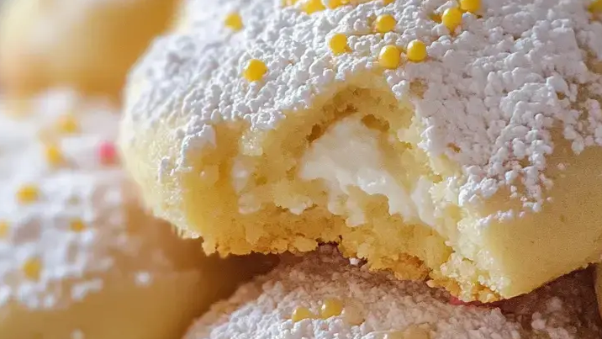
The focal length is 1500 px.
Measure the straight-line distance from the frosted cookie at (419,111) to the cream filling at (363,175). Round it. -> About 1 centimetre.
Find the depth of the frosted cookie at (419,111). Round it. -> About 16 centimetres.
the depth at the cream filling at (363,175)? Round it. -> About 17 centimetres.
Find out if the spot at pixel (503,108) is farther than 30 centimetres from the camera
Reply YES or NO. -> NO.
